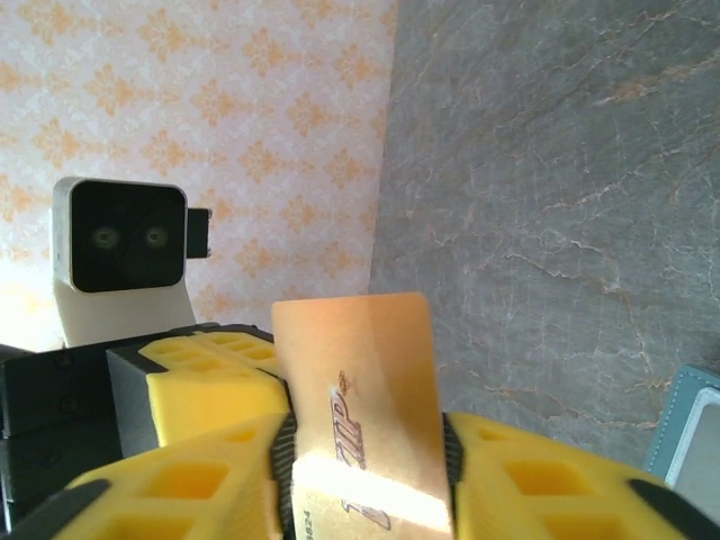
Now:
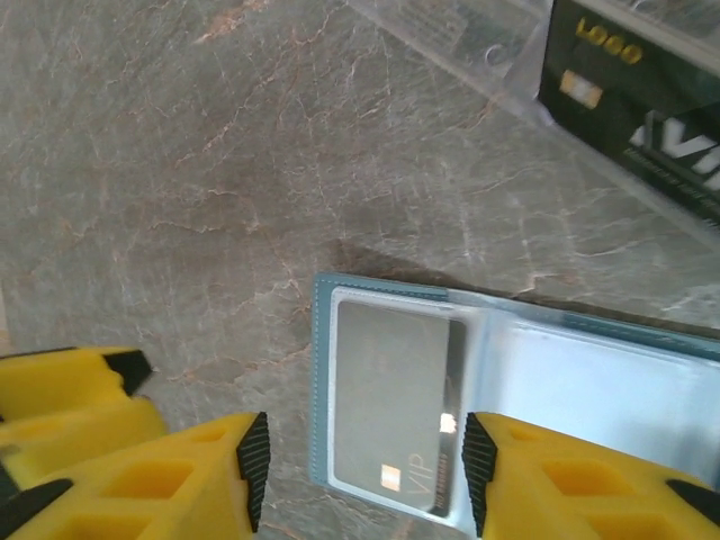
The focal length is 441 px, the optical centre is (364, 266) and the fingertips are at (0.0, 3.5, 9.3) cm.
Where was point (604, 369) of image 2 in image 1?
out of view
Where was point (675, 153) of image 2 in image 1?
out of view
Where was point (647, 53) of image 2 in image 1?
out of view
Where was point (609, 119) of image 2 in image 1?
out of view
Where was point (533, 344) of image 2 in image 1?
out of view
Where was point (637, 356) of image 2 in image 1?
out of view
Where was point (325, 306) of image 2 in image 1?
[685, 400]
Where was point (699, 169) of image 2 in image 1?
out of view
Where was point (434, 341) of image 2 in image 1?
out of view
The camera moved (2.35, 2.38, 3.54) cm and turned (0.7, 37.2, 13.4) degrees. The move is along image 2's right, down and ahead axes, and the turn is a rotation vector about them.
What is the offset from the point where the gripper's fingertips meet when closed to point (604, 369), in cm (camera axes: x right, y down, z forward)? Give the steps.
Same point in image 1: out of view, so can't triangulate
Depth by eye ≈ 13.9 cm
Right of the camera = (x - centre x) · depth / focal length = (604 - 364) · 13.9 / 441 = 7.6 cm
Down from the camera = (y - centre y) · depth / focal length = (369 - 266) · 13.9 / 441 = 3.2 cm
From the fingertips = (right, down, depth) - fingertips = (7.6, 3.2, 13.9) - (0.0, 3.5, 9.3) = (7.6, -0.3, 4.6) cm
Between the fingers? no
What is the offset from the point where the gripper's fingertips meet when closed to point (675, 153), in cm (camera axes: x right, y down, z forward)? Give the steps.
Same point in image 1: out of view, so can't triangulate
Depth by eye ≈ 10.5 cm
Right of the camera = (x - centre x) · depth / focal length = (675 - 364) · 10.5 / 441 = 7.4 cm
Down from the camera = (y - centre y) · depth / focal length = (153 - 266) · 10.5 / 441 = -2.7 cm
From the fingertips = (right, down, depth) - fingertips = (7.4, -2.7, 10.5) - (0.0, 3.5, 9.3) = (7.4, -6.2, 1.2) cm
Between the fingers? no
